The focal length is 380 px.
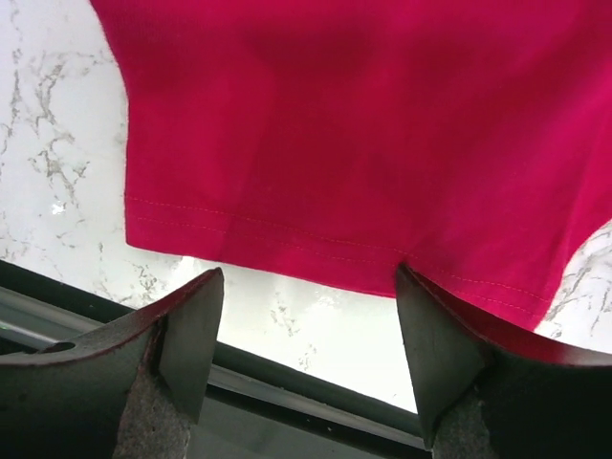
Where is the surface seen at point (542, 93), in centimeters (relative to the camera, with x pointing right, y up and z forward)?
(7.0, 4.2, 11.2)

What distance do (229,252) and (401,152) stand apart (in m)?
0.078

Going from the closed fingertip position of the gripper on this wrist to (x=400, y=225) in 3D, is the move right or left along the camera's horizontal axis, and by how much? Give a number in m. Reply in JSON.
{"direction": "right", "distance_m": 0.035}

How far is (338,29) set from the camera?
10.9 centimetres

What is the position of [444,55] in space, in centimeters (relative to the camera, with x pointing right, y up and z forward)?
(3.9, 5.2, 11.1)

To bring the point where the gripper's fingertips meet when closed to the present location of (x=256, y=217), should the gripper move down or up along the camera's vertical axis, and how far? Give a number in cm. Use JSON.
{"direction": "up", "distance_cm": 2.4}

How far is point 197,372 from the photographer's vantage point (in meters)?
0.116

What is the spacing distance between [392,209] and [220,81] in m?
0.074

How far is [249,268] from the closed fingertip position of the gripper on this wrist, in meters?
0.026

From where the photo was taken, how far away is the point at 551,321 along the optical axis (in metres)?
0.158

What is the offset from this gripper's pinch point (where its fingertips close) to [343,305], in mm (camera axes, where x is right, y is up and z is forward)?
(16, -14, 14)

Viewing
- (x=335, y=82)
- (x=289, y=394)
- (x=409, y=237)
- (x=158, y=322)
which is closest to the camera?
(x=158, y=322)

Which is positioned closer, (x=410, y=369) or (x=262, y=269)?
(x=410, y=369)

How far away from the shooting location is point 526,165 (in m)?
0.125

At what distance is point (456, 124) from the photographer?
12.1 cm

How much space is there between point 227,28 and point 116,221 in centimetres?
8.8

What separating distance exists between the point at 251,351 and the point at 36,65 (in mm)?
141

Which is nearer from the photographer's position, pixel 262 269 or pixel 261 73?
pixel 261 73

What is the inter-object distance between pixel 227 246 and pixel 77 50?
0.083m

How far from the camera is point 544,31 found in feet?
0.345

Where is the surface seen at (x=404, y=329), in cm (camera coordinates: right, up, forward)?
(3.4, -3.6, 13.6)

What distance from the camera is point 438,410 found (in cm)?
9.9

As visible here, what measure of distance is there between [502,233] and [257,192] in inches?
3.63

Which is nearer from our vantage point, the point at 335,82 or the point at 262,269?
the point at 335,82

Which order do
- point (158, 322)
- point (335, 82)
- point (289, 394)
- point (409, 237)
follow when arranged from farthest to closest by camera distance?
point (289, 394) > point (409, 237) > point (335, 82) > point (158, 322)

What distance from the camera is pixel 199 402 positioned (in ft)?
0.386

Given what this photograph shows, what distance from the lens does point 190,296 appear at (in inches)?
4.34
